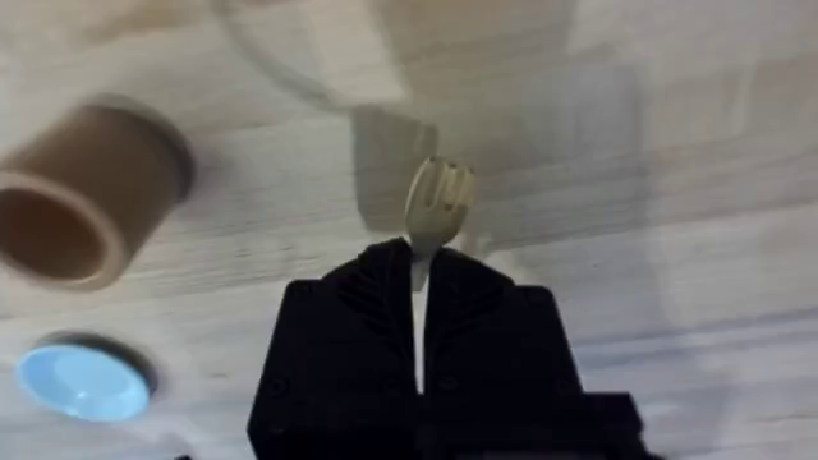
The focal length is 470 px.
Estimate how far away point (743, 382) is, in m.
0.317
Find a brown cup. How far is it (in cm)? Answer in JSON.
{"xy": [97, 178], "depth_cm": 17.2}
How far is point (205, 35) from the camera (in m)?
0.184
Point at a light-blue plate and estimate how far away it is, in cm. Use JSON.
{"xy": [74, 377], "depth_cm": 31.1}
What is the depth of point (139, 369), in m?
0.312
